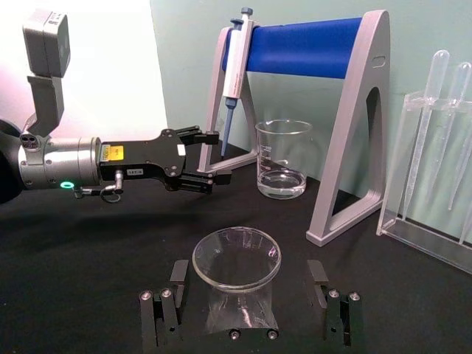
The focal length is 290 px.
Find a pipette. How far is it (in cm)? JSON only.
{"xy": [439, 62], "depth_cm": 29.7}
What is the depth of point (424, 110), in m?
0.322
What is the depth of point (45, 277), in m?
0.340
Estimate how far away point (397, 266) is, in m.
0.336
